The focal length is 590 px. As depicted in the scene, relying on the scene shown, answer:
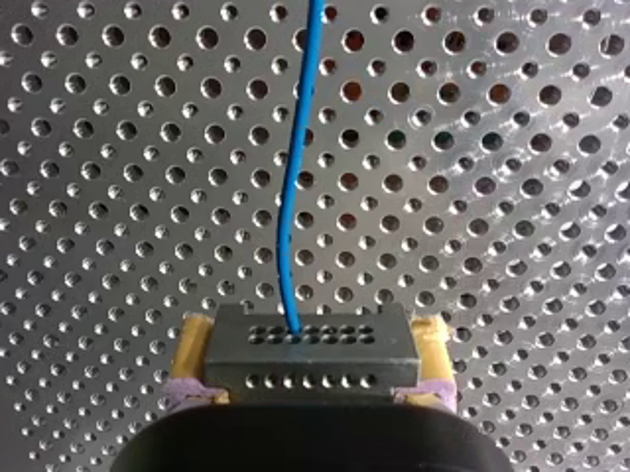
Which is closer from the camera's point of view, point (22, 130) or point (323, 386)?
point (323, 386)

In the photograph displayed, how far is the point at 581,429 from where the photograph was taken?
32.0 centimetres

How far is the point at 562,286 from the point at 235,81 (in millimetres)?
178

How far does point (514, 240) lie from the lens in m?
0.274

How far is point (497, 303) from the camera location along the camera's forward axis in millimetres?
289

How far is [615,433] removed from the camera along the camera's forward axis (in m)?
0.318

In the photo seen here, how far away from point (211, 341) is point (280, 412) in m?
0.041

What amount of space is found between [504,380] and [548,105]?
0.143m

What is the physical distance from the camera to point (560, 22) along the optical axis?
0.233m

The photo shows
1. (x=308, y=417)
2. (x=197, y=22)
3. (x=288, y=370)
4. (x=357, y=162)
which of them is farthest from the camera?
(x=357, y=162)

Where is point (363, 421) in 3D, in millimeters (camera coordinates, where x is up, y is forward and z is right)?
(-25, 79, 6)

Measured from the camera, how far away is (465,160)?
0.863 ft

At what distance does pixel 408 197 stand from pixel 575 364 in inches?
4.95

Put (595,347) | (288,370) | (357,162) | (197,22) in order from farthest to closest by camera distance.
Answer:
1. (595,347)
2. (357,162)
3. (197,22)
4. (288,370)

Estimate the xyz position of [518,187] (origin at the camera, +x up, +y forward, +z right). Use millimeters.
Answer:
(21, 263, 89)

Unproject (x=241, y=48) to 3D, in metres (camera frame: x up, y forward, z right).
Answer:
(0.078, 0.247, -0.031)

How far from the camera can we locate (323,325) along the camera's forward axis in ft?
0.401

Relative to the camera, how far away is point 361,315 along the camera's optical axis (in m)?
0.125

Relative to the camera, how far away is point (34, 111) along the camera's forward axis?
26.6 centimetres

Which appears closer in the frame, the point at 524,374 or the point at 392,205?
the point at 392,205

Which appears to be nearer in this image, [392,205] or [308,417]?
[308,417]

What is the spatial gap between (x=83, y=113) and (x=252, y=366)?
194 mm

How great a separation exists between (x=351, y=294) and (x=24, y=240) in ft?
0.551
